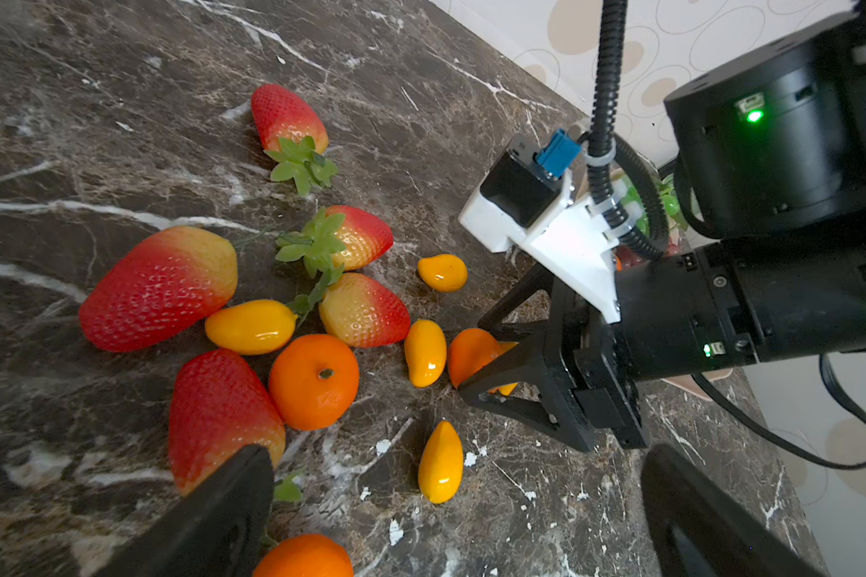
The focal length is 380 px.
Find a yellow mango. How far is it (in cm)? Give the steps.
Position in the image: (443, 455)
Edges: (421, 459), (463, 465)
Size in pixels = sqrt((463 - 421)**2 + (465 - 459)**2) = 42 px
Physical size ~ 2.4 cm
Distance from the camera = focal length * physical size / size in pixels = 380 * 2.4 / 42 = 21.7 cm
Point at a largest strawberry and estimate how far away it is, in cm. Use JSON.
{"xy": [171, 282], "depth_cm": 16.2}
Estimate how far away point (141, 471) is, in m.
0.15
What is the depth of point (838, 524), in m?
0.57
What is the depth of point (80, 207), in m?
0.18
